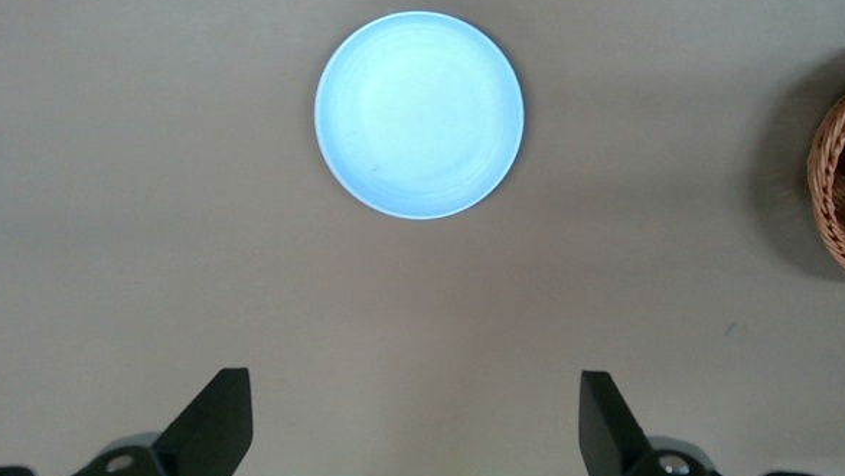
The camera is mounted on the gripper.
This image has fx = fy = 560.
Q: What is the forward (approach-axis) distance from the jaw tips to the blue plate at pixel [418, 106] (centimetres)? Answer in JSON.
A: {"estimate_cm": 39.8}
